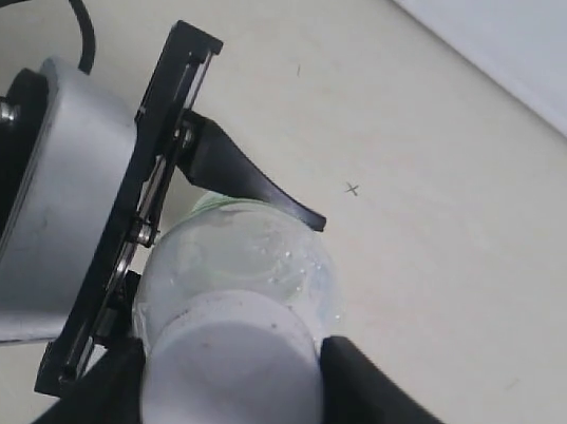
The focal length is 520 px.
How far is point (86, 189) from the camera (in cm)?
12.9
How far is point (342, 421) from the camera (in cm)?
10.1
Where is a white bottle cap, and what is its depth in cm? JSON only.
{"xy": [232, 389], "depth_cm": 10.4}
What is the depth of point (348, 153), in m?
0.330
